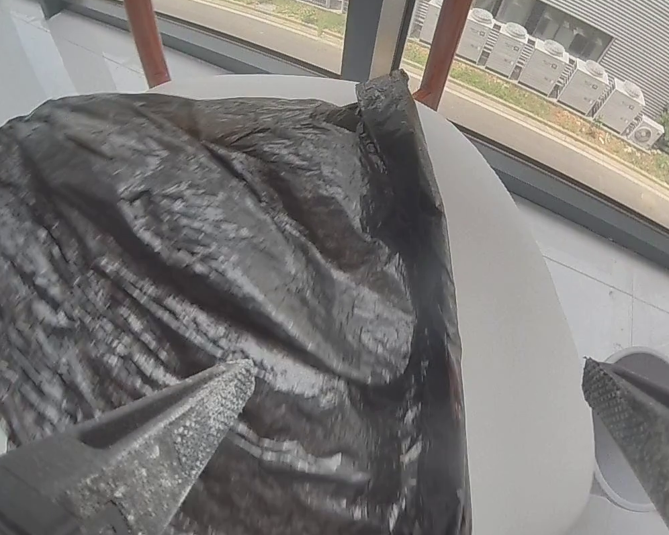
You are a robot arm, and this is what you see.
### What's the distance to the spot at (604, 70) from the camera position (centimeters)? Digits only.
45.4

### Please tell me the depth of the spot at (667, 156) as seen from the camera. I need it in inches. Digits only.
19.9

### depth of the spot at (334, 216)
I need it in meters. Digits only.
0.165

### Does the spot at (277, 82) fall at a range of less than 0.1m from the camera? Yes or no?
No.

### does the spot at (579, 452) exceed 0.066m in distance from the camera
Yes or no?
Yes.

